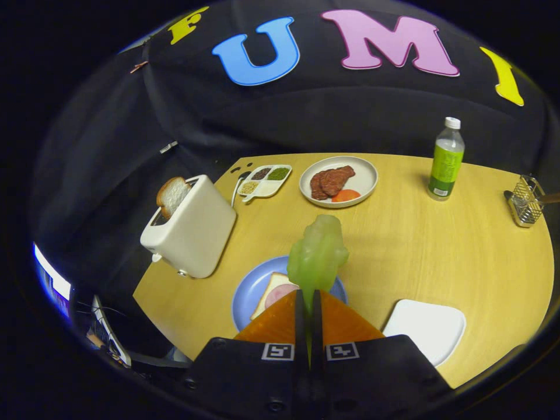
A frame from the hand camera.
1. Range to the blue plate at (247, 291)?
around 31.0 centimeters
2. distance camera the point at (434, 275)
around 22.3 centimeters
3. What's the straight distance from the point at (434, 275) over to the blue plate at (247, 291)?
around 32.8 centimeters
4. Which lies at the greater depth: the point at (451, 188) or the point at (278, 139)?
the point at (278, 139)
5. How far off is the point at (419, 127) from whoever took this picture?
around 42.3 centimeters
